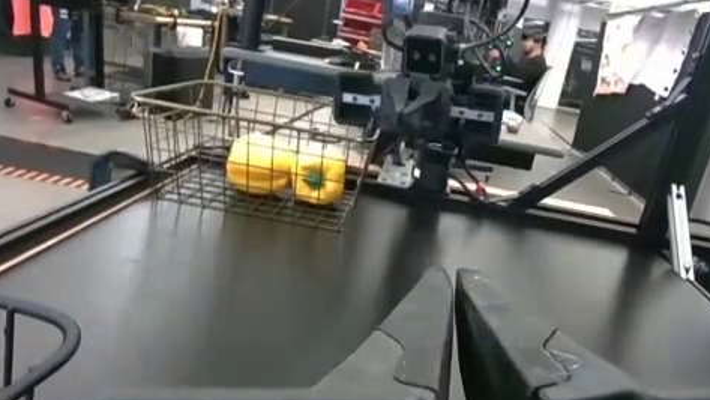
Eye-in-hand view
measured depth of point [246, 206]: 62 centimeters
larger camera distance point [189, 149] or point [487, 309]: Point [189, 149]
point [90, 148] distance from lens: 315 centimeters
point [370, 115] depth estimate: 56 centimeters
nearer the camera, point [89, 262] or point [299, 53]: Point [89, 262]
straight-line distance point [487, 309] to point [89, 262]: 45 centimeters
range point [246, 206] to point [90, 148]: 294 centimeters
